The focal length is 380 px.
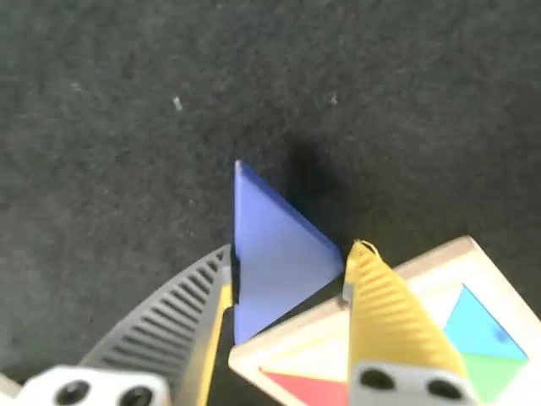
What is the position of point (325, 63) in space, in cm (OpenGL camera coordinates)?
(1.7, 3.6, -10.1)

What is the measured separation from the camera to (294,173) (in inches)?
4.77

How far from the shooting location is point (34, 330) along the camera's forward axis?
0.620 ft

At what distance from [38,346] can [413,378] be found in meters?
0.19

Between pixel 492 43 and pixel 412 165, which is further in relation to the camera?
pixel 412 165

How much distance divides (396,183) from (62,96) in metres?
0.10

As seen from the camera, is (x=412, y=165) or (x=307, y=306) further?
(x=307, y=306)

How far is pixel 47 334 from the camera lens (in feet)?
0.62

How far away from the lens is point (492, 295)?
0.13 m

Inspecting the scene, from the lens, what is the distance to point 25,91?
117 millimetres

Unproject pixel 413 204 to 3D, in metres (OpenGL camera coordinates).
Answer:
(0.048, -0.002, -0.122)

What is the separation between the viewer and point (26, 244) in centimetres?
15.5

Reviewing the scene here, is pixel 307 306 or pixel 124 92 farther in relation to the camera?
pixel 307 306

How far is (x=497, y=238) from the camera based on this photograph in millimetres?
126

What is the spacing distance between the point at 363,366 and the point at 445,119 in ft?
0.23

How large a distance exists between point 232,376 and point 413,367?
131 millimetres

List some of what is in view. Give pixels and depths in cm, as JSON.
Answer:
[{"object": "dark blue triangle", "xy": [269, 222], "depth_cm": 12.1}]

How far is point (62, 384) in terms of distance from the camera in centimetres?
7.1
